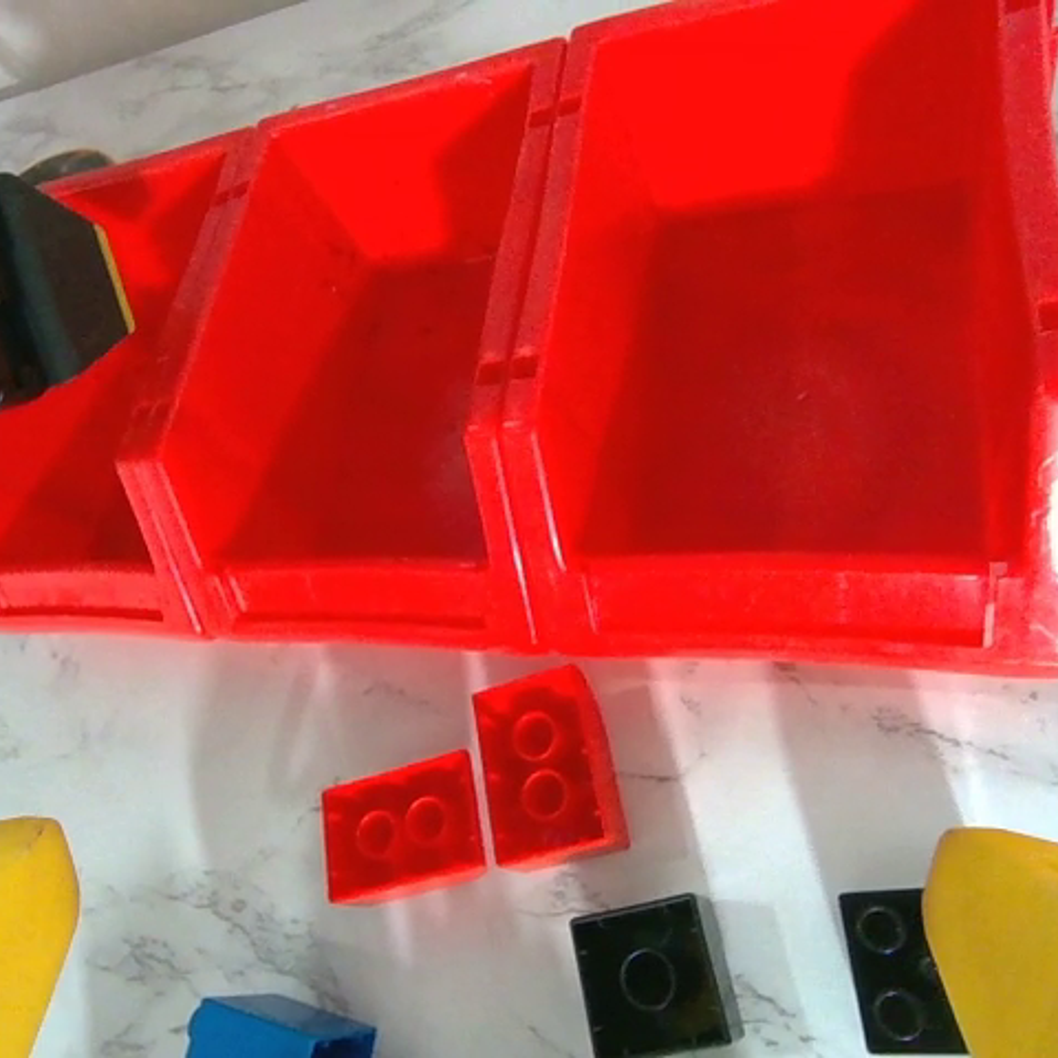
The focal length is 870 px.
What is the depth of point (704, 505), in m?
0.262
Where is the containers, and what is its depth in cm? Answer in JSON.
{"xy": [805, 607], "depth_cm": 20.3}
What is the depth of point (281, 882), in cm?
27.4
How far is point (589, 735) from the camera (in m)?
0.229
